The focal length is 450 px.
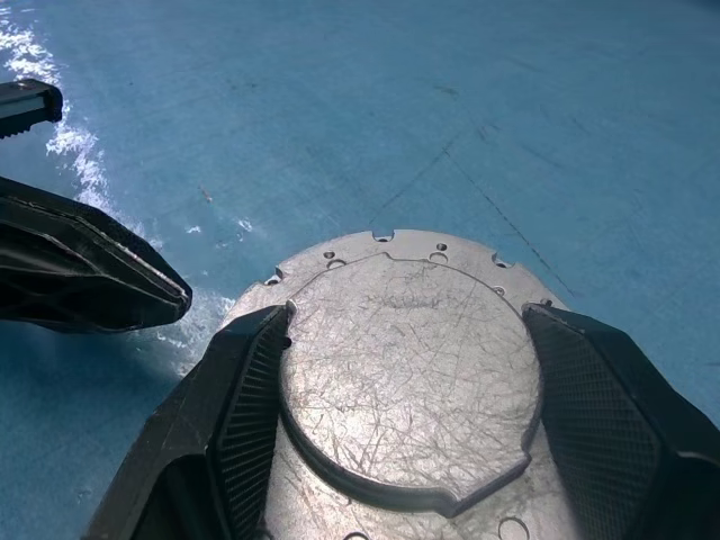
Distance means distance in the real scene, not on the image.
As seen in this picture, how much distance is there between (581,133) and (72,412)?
24.5 centimetres

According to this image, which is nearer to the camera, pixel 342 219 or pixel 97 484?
pixel 97 484

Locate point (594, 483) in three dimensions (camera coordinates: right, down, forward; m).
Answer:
(0.040, 0.036, 0.075)

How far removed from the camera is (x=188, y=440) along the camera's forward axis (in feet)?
0.205

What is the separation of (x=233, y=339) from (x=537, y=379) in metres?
0.062

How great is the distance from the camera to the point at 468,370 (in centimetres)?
9.3

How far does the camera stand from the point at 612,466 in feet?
0.231

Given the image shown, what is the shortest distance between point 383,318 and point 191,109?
0.173 metres

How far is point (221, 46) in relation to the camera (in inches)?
10.10

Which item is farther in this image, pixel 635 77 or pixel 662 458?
pixel 635 77

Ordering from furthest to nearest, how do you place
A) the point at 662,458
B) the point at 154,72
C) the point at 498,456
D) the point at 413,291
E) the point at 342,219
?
the point at 154,72
the point at 342,219
the point at 413,291
the point at 498,456
the point at 662,458

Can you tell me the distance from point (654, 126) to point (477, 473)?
0.760ft

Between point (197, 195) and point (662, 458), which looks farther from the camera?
point (197, 195)

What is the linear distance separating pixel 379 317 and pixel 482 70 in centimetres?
21.0

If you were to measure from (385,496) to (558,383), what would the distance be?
0.040 m

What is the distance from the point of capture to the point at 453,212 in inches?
7.29

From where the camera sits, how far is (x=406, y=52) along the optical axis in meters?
0.264

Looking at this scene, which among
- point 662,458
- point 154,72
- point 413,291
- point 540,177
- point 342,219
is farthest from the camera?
point 154,72

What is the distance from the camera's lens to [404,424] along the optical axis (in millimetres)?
85

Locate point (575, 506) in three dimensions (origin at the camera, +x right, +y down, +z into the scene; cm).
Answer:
(4.0, 4.3, 8.0)

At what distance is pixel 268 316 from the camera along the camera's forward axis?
97mm

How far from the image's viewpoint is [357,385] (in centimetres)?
9.1

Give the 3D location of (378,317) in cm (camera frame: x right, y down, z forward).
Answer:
(0.5, 1.1, 10.2)
